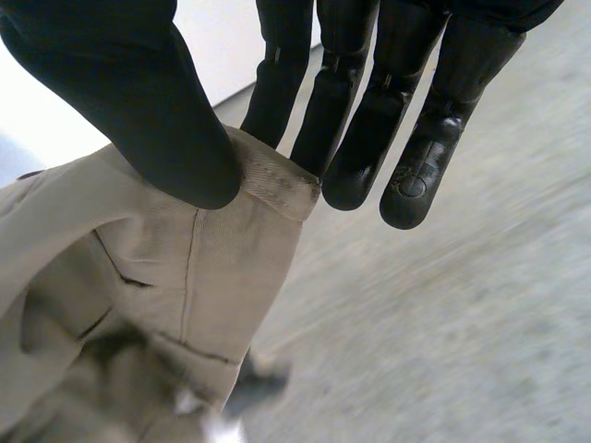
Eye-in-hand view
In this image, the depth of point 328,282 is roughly 0.62 m.
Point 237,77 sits 0.84 m from the camera.
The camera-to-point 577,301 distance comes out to 0.50 m.
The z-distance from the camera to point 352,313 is 0.59 m.
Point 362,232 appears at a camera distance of 0.64 m.
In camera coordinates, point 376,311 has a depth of 0.57 m.
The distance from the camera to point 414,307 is 0.56 m.
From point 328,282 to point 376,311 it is 0.09 m.
